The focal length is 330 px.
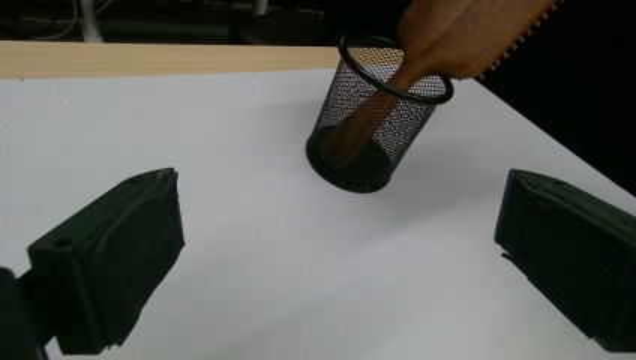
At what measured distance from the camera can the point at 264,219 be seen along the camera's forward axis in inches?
9.02

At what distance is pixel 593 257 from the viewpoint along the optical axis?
0.216 feet

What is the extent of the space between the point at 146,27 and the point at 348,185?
176.8cm

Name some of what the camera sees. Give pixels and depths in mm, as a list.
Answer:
- brush handle (375, 113): 223 mm

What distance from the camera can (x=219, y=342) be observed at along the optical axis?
0.549 ft

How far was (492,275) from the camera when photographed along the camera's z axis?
25.8cm

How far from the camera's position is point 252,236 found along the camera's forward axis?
21.7 cm

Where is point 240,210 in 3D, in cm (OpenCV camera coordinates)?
(-5.4, 2.1, 22.8)

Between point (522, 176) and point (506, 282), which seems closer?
point (522, 176)

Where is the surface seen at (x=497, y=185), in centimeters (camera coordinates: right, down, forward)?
(19.4, 0.5, 35.0)

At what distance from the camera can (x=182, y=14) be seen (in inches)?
71.33

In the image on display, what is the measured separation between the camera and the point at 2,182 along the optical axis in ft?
0.625

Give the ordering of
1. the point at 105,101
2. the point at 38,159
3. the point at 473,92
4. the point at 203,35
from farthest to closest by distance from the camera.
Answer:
the point at 203,35 > the point at 473,92 > the point at 105,101 > the point at 38,159

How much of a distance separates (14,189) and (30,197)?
0.011 m

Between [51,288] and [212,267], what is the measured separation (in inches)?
5.61

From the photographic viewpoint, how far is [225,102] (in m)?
0.309

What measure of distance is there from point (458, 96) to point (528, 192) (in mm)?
456

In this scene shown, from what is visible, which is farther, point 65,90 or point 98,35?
point 98,35
